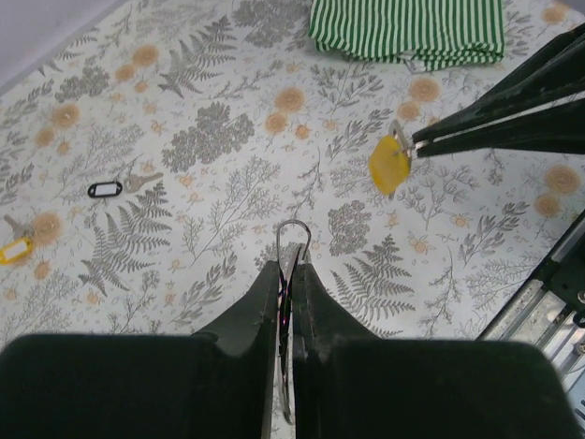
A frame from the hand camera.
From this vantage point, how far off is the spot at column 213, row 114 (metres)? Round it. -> 0.51 m
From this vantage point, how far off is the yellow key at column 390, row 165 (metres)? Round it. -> 0.17 m
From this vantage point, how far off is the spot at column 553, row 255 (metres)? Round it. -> 0.41 m
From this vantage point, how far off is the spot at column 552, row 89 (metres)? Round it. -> 0.12 m
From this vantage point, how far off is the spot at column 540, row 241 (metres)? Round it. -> 0.42 m
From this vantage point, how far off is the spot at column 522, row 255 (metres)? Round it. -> 0.41 m
